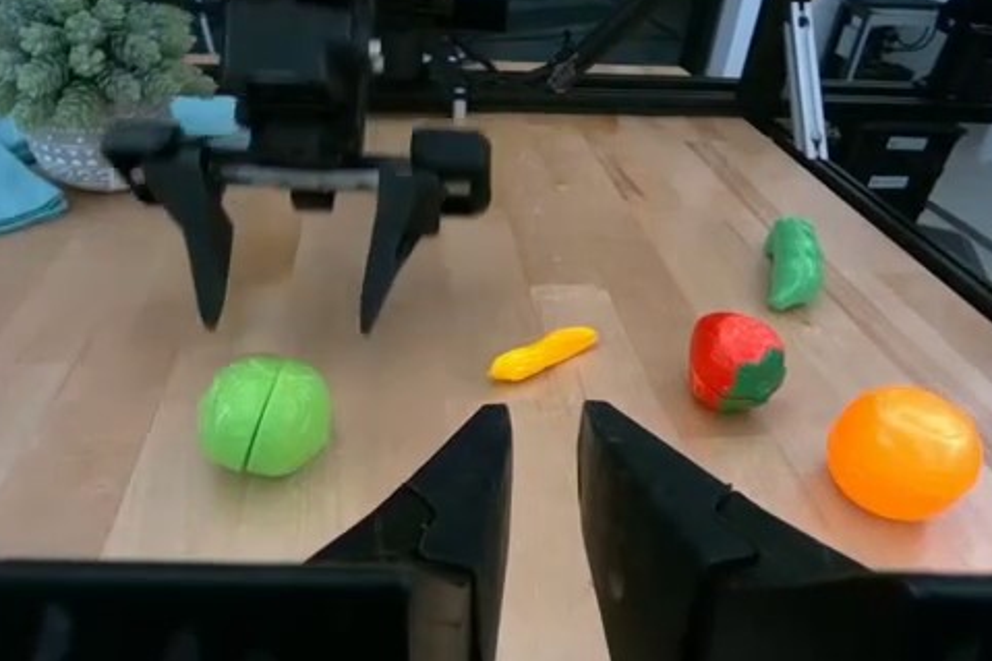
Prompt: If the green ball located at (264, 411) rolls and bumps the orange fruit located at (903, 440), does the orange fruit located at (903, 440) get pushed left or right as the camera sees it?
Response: right

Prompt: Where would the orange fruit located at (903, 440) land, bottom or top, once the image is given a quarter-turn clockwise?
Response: bottom

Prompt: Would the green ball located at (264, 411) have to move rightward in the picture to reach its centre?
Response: yes

